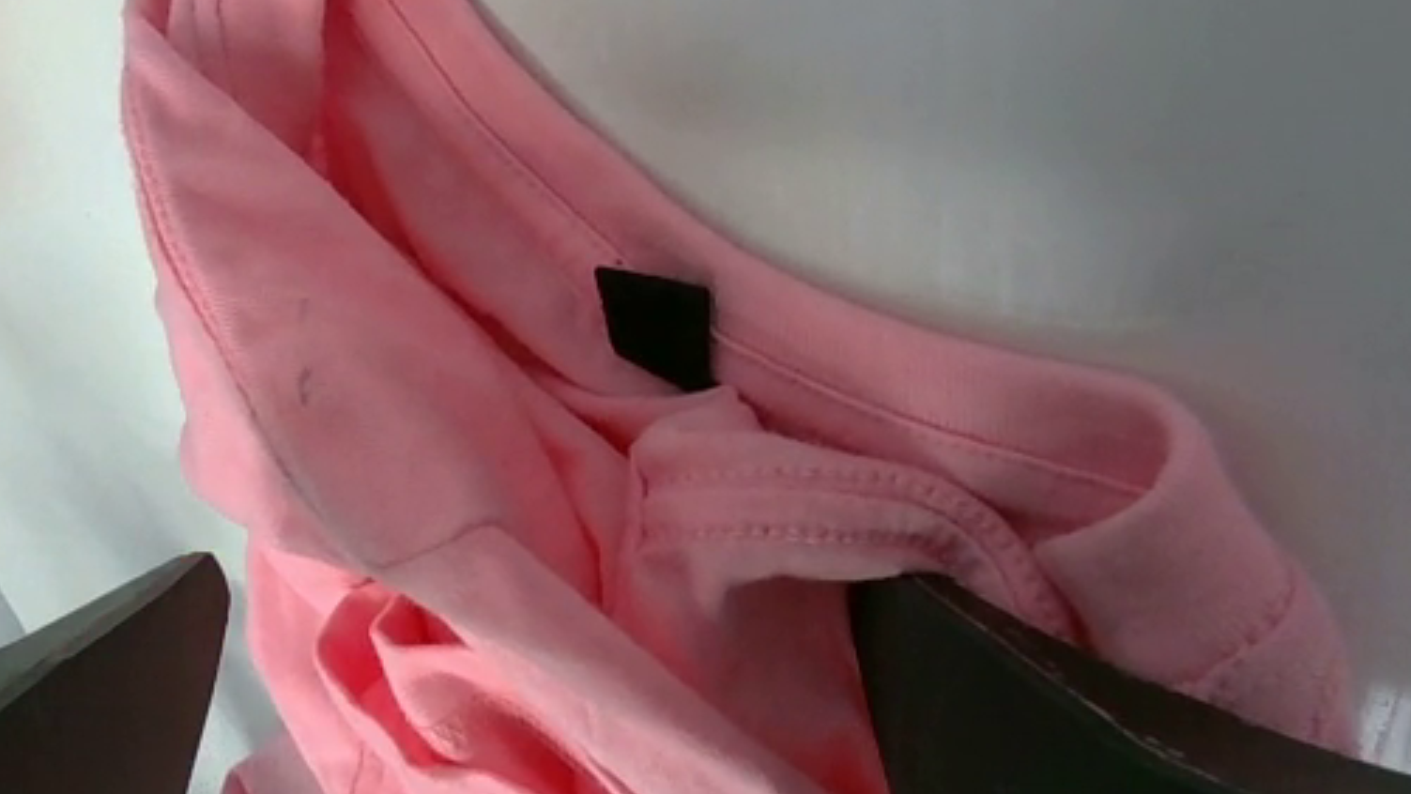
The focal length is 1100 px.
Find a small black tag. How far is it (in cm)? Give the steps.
Pixel: (654, 316)
Opposite edges: (608, 332), (712, 328)
Size in pixels = sqrt((712 - 608)^2 + (332 - 328)^2) = 104 px
Actual size ≈ 1.4 cm
Distance = focal length * actual size / size in pixels = 1100 * 1.4 / 104 = 14.8 cm
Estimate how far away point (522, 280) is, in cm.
15.4
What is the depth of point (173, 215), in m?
0.134
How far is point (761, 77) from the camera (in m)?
0.125
